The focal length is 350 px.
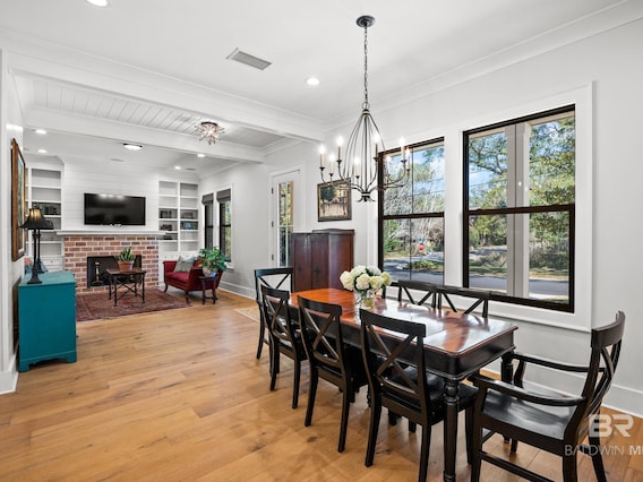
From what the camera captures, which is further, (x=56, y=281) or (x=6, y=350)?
(x=56, y=281)

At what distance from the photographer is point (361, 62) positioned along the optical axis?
3.32 meters

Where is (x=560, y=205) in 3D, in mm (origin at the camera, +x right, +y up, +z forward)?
(1977, 294, 2861)

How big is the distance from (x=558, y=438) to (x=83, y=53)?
14.3 feet

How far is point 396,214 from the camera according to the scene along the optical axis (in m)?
4.21

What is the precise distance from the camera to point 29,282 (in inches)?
134

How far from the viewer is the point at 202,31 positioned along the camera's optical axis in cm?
285

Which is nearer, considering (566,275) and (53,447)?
(53,447)

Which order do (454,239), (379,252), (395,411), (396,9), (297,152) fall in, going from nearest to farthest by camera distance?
1. (395,411)
2. (396,9)
3. (454,239)
4. (379,252)
5. (297,152)

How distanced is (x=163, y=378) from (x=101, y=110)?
3499 mm

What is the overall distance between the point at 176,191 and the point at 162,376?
7002 millimetres

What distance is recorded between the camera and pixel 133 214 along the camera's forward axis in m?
8.48

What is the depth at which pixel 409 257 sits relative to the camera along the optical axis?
4.11m

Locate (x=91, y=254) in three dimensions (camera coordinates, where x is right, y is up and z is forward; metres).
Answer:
(-5.18, -0.29, 8.05)

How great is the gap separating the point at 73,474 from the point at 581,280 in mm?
3589

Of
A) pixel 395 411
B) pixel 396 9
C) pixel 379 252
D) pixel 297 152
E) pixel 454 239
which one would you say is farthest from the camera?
pixel 297 152

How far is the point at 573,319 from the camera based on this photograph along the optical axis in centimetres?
273

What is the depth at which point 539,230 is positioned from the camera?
3.02m

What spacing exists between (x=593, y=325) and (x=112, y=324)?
570cm

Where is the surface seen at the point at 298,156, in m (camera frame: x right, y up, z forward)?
(-0.38, 1.38, 5.78)

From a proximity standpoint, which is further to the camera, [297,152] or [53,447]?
[297,152]

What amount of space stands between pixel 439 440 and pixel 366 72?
3.11 meters

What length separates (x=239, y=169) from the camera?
7.51 metres
